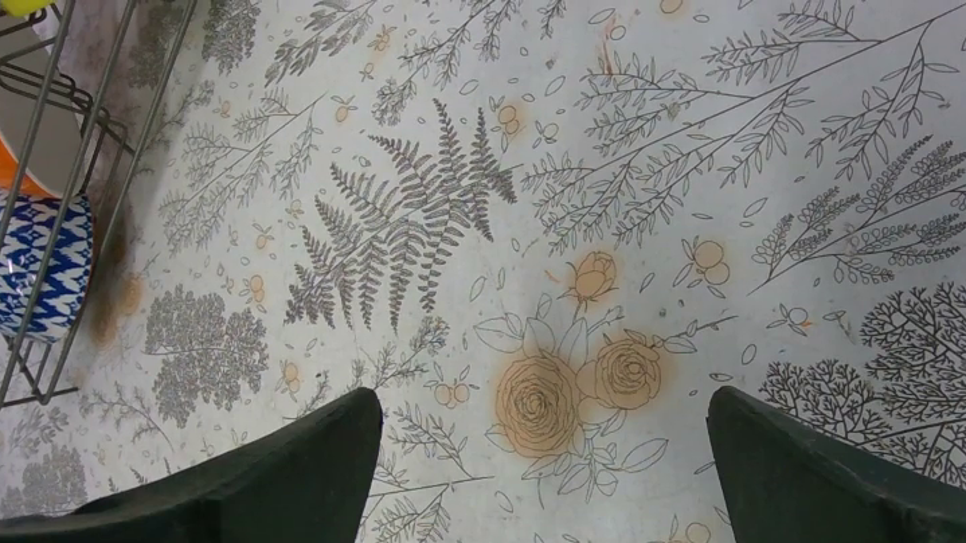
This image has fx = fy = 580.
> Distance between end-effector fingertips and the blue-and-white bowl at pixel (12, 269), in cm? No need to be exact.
39
